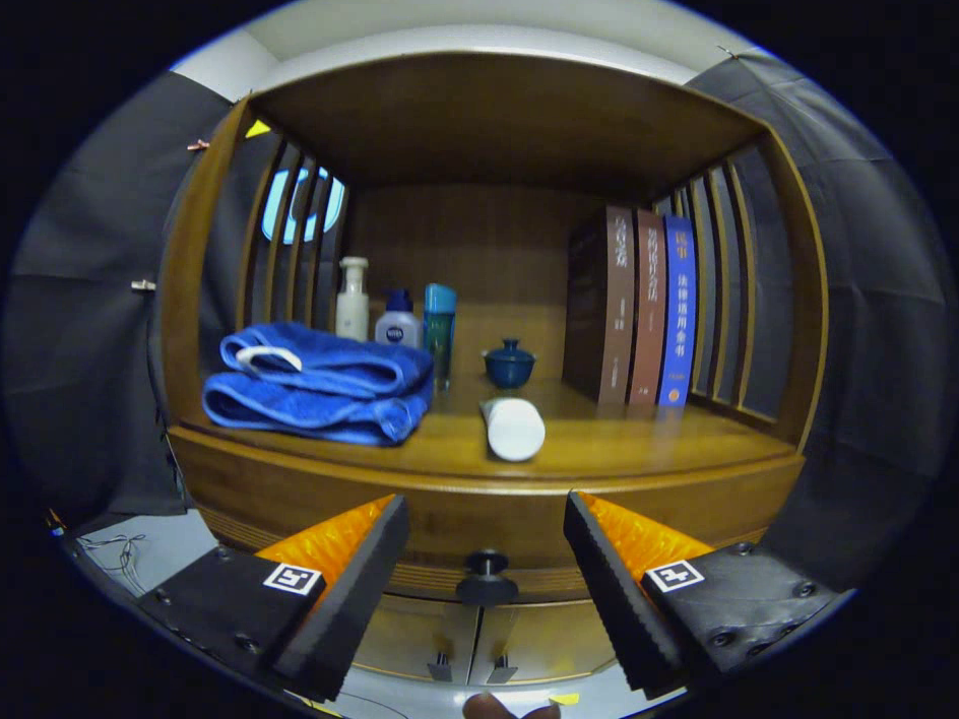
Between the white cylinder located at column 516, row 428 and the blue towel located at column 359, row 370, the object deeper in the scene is the blue towel.
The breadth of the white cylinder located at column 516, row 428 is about 3.8 cm.
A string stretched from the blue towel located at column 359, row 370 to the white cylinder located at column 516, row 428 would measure 14.4 cm.
